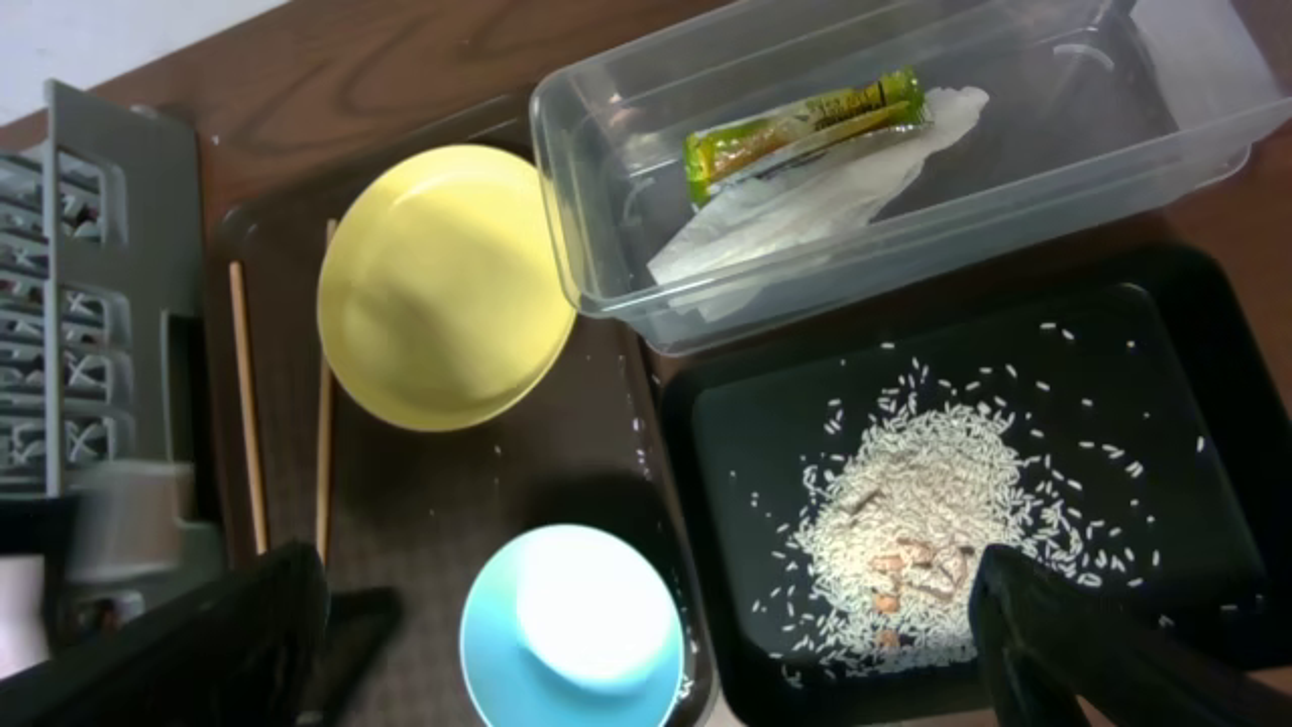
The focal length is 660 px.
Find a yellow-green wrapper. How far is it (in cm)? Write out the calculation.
Pixel: (751, 144)
Edges: (687, 173), (920, 88)
Apparent size = √((920 - 687)² + (173 - 88)²) = 248 px
Real size ≈ 13.2 cm
Depth = focal length × real size / apparent size = 660 × 13.2 / 248 = 35.1 cm
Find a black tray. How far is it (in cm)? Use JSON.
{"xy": [1151, 299], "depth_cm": 33.1}
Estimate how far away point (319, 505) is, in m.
0.427
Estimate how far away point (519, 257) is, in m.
0.423
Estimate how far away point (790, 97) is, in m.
0.391
